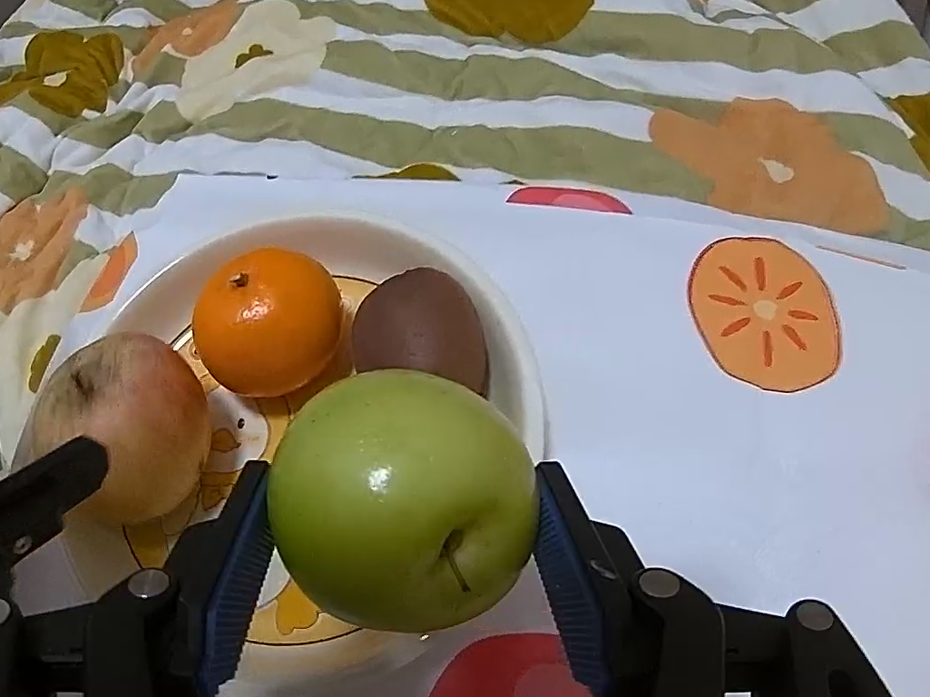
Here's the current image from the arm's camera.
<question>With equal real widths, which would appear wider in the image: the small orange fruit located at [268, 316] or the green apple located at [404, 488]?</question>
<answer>the green apple</answer>
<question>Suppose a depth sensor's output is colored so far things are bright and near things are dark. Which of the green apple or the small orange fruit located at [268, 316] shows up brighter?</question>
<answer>the small orange fruit</answer>
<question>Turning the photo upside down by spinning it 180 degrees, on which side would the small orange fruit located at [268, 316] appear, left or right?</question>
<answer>right</answer>
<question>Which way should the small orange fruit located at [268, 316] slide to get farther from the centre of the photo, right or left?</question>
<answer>left</answer>
